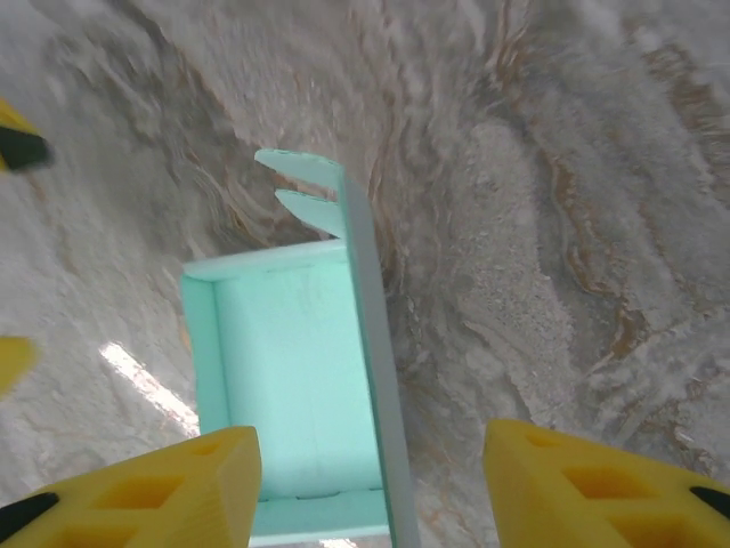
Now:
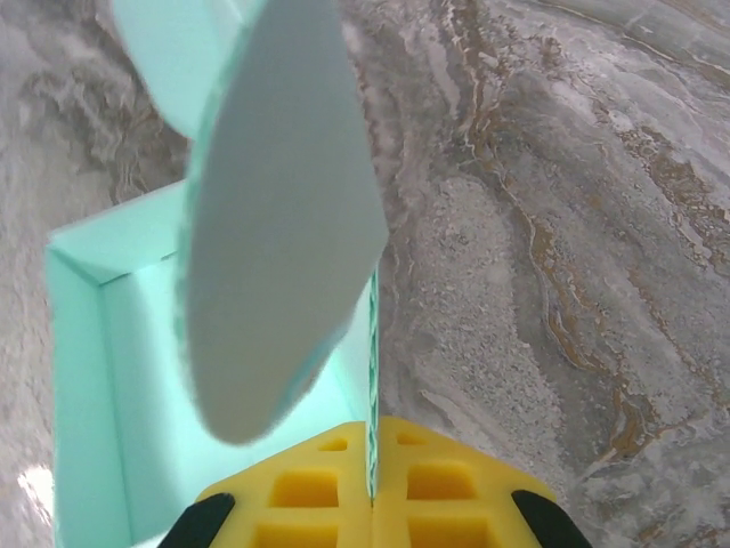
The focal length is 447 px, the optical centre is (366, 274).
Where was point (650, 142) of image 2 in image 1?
[673, 63]
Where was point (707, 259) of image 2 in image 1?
[709, 186]
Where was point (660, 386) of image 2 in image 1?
[653, 302]
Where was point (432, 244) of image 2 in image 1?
[466, 194]
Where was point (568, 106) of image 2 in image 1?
[595, 26]
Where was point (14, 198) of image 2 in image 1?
[83, 183]
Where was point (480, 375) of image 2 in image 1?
[510, 305]
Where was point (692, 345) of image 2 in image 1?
[684, 265]
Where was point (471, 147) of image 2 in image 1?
[498, 86]
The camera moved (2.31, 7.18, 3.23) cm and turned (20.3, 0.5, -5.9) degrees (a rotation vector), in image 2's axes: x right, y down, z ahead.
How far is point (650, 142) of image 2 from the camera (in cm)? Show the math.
Same point in image 1: (673, 63)
Lens distortion: small
Corrected for the turn = (673, 63) rotated by (-20.3, -0.5, 5.9) degrees = (653, 264)
Shift in y = 264 - 142 = 122 px
Pixels from centre = 264 - 274 = -10 px
Depth = (focal length * move down - pixels from centre * move ahead) / shift = (447 * 7.18 - (-10) * 3.23) / 122 = (3209.46 - (-32.3)) / 122 = 3241.76 / 122 = 26.6 cm
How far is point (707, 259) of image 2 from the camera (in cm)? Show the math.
Same point in image 1: (709, 186)
Lens distortion: small
Corrected for the turn = (709, 186) rotated by (-20.3, -0.5, 5.9) degrees = (704, 382)
Shift in y = 382 - 259 = 123 px
Pixels from centre = 382 - 274 = 108 px
Depth = (focal length * move down - pixels from centre * move ahead) / shift = (447 * 7.18 - 108 * 3.23) / 123 = (3209.46 - 348.84) / 123 = 2860.62 / 123 = 23.3 cm
